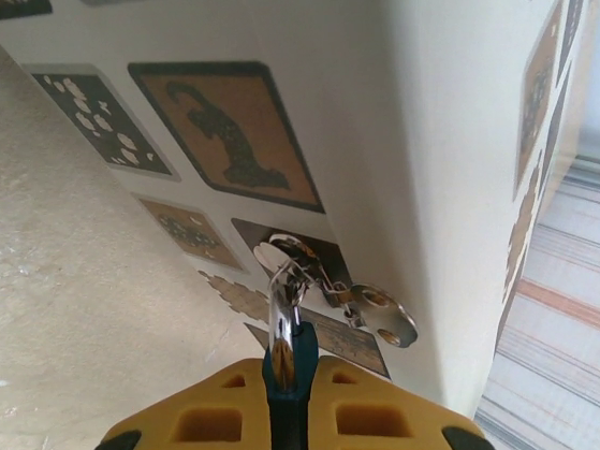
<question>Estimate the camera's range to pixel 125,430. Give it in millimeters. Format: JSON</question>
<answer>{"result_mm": 63}</answer>
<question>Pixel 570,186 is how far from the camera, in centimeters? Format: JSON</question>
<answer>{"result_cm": 76.3}</answer>
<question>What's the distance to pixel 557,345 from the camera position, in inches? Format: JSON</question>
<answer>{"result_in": 26.1}</answer>
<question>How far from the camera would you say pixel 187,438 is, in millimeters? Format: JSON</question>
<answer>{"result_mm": 69}</answer>
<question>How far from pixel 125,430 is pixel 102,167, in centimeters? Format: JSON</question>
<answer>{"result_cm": 9.7}</answer>
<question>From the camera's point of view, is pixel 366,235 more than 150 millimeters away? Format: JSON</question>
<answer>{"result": false}</answer>
